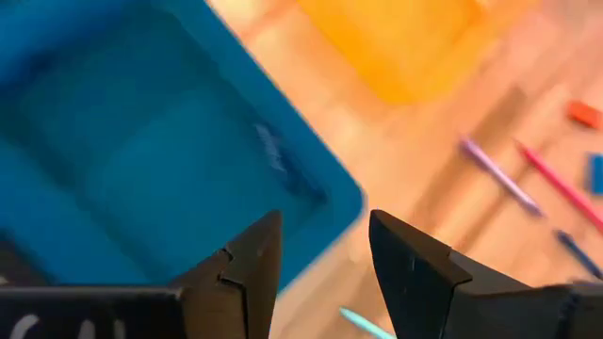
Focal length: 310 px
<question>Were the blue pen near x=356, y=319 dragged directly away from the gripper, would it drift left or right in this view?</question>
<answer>right</answer>
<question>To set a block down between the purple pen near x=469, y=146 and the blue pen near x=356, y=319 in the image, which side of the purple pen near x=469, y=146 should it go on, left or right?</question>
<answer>left</answer>
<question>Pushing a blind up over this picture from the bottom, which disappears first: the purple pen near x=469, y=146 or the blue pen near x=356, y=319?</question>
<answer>the blue pen</answer>
